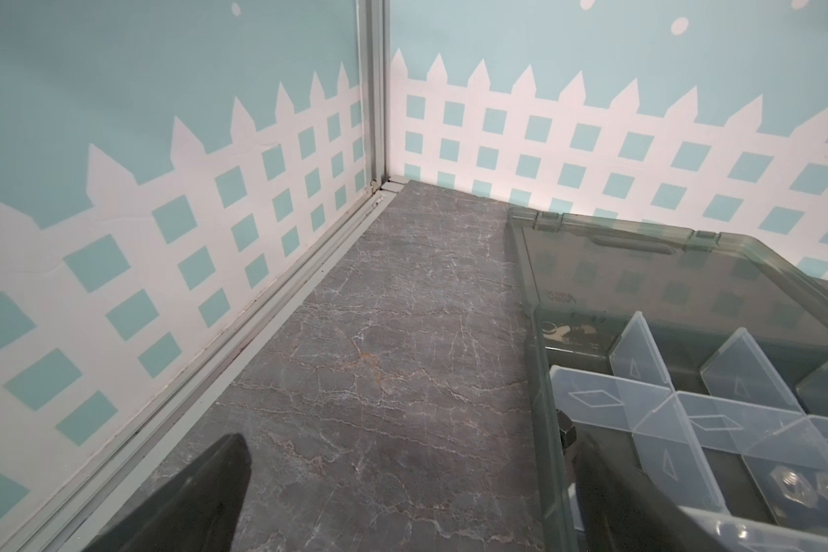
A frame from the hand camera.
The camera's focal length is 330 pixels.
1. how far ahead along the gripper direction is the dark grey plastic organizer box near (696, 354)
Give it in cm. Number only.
14.6
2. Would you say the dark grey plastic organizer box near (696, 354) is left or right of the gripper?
right
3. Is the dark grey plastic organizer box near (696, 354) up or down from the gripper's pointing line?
down
